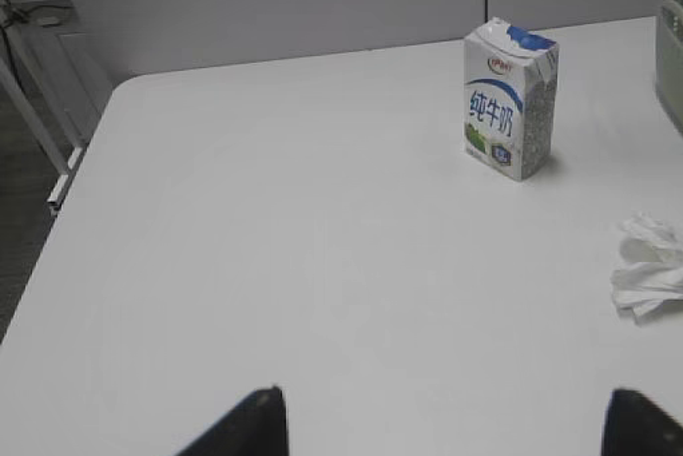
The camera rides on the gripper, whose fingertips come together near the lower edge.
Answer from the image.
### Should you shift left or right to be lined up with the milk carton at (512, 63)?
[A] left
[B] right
B

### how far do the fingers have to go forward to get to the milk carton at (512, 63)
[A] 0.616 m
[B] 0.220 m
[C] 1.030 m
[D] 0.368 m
D

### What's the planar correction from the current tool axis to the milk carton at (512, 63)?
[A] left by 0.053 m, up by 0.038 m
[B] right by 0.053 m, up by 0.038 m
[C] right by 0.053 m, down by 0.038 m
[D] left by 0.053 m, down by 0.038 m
B

